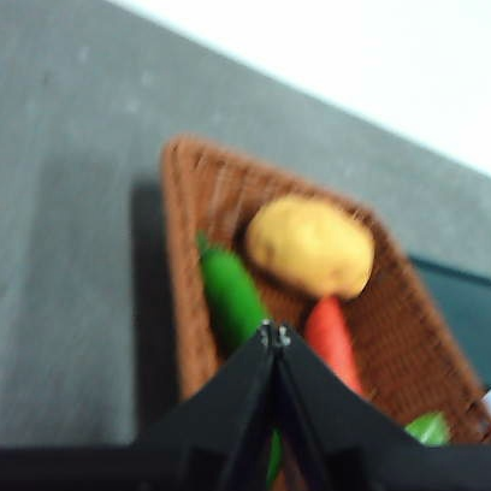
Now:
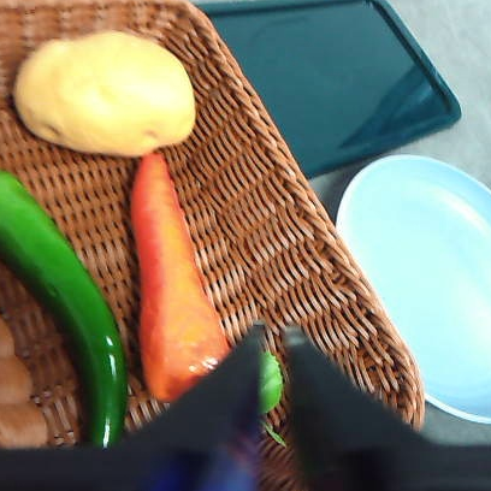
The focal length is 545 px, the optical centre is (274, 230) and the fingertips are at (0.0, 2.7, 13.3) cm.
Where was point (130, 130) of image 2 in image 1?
[325, 264]
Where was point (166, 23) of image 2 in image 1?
[358, 218]
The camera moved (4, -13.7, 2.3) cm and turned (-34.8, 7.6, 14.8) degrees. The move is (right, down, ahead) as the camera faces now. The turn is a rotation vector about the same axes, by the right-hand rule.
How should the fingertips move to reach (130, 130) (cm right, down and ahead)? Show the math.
In image 1: (325, 264)
Lens distortion: small
With the camera's turn undone = (325, 264) rotated by (34.8, -7.6, -14.8) degrees = (213, -103)
Parallax in y = -103 - 130 = -233 px
Pixels from centre = -103 - 230 = -333 px
Depth = (focal length * move down - pixels from centre * move ahead) / parallax = (545 * (-13.7) - (-333) * 2.3) / (-233) = (-7466.5 - (-765.9)) / (-233) = -6700.6 / (-233) = 28.8 cm
Right of the camera = (x - centre x) * depth / focal length = (130 - 274) * 28.8 / 545 = -7.6 cm
Down from the camera = (y - centre y) * depth / focal length = (130 - 230) * 28.8 / 545 = -5.3 cm
Offset = (right, down, depth) - fingertips = (-7.6, -5.3, 28.8) - (0.0, 2.7, 13.3) = (-7.6, -8.0, 15.5) cm
Would the fingertips close on that exact spot? no
